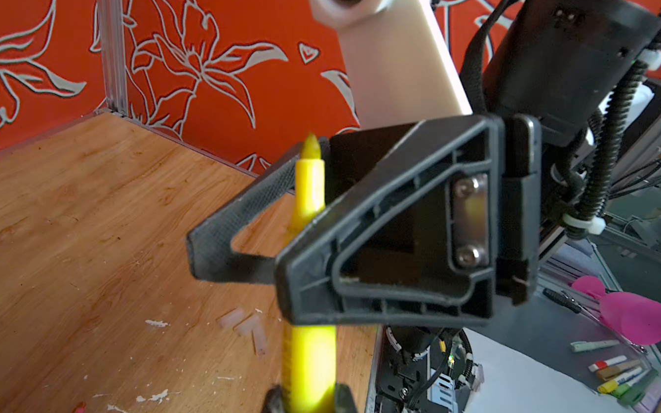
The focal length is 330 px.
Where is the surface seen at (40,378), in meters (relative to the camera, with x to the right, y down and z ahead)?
(-0.317, 0.176, 0.332)

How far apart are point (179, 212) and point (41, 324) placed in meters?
0.26

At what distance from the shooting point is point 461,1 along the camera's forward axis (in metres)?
0.57

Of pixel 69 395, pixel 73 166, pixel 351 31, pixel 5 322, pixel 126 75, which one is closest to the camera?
pixel 351 31

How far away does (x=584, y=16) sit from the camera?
15.3 cm

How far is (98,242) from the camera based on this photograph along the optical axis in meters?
0.48

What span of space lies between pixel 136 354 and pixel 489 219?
0.43 m

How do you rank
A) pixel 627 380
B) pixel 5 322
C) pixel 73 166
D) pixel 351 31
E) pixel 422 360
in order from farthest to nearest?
pixel 627 380, pixel 73 166, pixel 422 360, pixel 5 322, pixel 351 31

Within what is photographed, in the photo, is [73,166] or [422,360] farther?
[73,166]

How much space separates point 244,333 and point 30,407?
0.23 meters

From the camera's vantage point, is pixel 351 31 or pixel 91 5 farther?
pixel 91 5

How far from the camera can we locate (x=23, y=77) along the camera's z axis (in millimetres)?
572

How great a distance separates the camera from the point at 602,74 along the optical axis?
0.16 meters

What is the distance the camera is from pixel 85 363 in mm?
357

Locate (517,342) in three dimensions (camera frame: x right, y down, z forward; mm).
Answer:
(329, 227, 614)

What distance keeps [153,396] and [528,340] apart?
61.8 centimetres

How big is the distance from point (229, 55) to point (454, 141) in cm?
70.4

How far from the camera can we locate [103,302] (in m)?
0.41

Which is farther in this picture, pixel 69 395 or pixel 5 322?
pixel 5 322

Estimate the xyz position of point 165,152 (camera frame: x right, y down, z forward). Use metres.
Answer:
(-0.359, -0.108, 0.692)

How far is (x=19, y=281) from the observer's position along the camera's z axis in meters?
0.40

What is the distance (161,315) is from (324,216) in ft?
1.43

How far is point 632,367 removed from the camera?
654 mm
